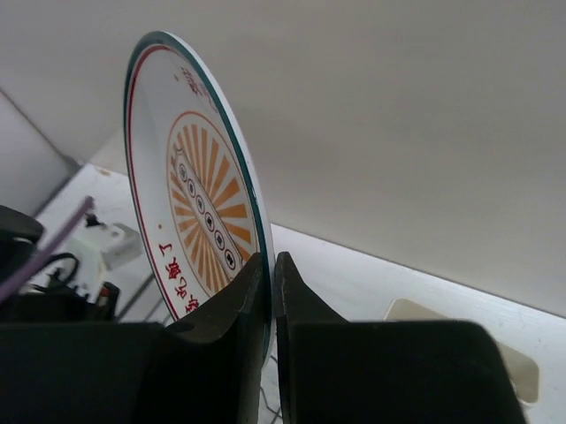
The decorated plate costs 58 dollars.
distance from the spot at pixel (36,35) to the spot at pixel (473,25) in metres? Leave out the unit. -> 0.488
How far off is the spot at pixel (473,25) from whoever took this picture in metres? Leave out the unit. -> 0.216
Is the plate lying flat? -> No
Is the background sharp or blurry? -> Slightly blurry
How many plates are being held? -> One
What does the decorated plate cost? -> The decorated plate costs 58 dollars.
